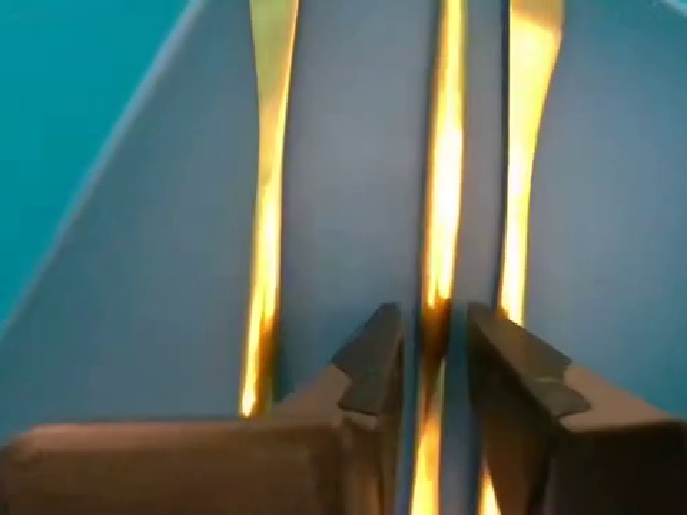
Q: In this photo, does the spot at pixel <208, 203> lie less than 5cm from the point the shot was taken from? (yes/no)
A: No
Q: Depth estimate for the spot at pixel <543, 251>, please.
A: Roughly 11.8cm
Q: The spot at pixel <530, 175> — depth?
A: Roughly 11.6cm
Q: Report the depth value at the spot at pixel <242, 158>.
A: Roughly 11.8cm
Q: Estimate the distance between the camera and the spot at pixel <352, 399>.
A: Roughly 6.3cm
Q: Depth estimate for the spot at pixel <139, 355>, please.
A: Roughly 11.5cm
